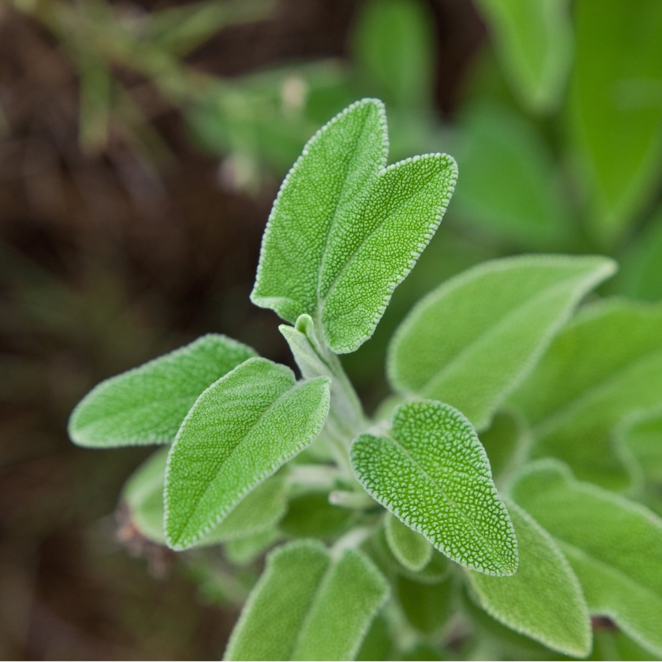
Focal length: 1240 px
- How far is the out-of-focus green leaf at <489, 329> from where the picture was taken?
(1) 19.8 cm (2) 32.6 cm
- 1
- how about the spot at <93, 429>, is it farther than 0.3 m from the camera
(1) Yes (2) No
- 2
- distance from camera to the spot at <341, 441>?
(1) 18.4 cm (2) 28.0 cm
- 1
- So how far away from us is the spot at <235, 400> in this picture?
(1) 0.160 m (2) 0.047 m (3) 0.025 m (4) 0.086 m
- 1
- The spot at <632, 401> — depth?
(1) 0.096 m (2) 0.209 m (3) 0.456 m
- 2
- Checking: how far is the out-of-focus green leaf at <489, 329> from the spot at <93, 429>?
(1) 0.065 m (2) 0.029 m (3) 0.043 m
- 1
